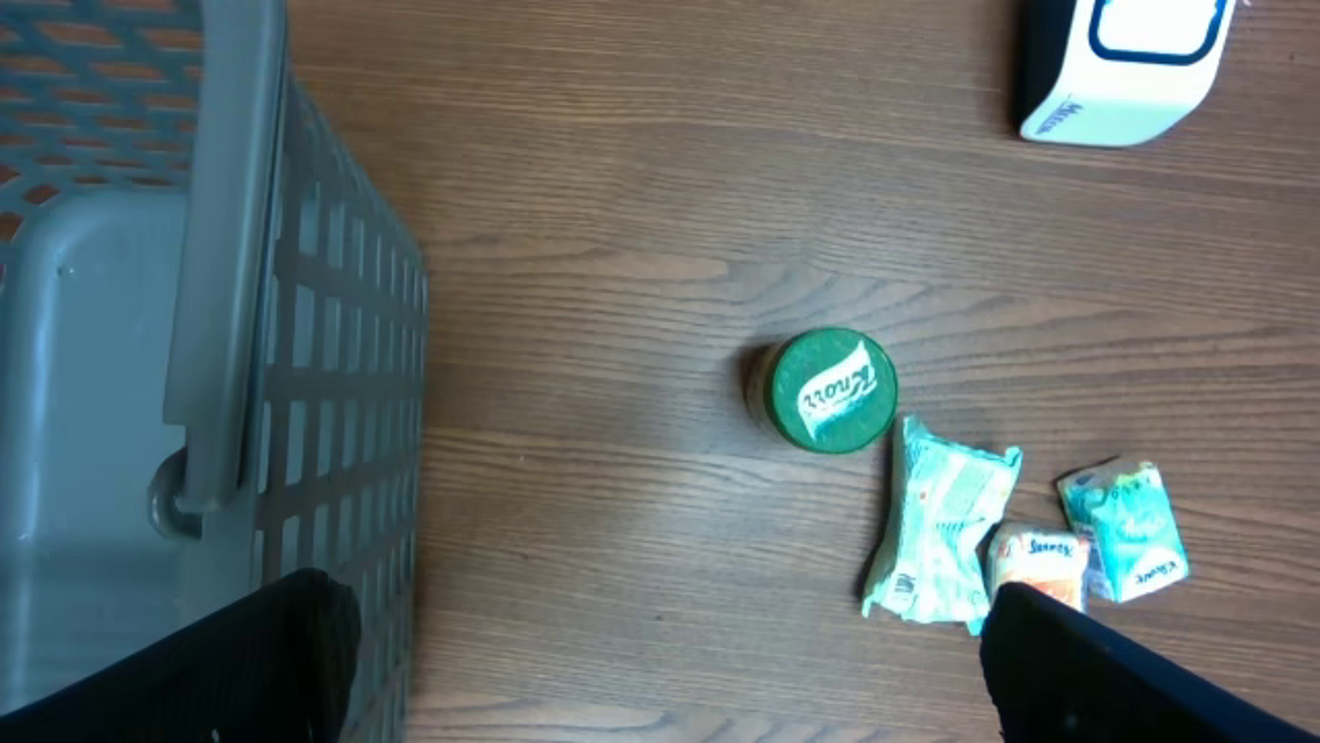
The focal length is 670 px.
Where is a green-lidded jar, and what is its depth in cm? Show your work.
Pixel: (821, 384)
Edge pixels: (821, 329), (821, 453)
Apparent size = 453 - 329 = 124 px
Physical size ≈ 6.2 cm
Distance from the camera = focal length × physical size / apparent size = 670 × 6.2 / 124 = 33.5 cm
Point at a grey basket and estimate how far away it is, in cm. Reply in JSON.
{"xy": [213, 277], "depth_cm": 14.8}
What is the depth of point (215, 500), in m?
0.152
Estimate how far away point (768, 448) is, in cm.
42.3
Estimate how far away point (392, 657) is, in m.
0.335
